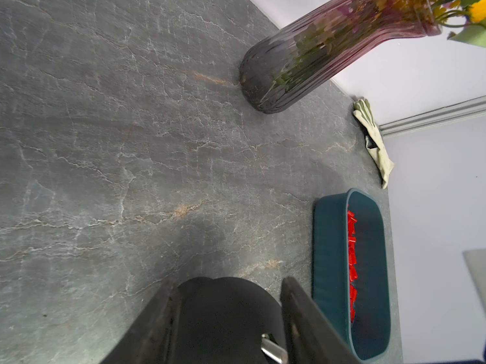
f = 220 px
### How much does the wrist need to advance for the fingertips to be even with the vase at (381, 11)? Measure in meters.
0.187 m or so.

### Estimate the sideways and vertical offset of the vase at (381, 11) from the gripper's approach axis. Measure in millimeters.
Move 149 mm to the right and 119 mm up.

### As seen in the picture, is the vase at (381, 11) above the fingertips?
Yes.

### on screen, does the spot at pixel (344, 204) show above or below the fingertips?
The spot at pixel (344, 204) appears above the fingertips in the 2D image.

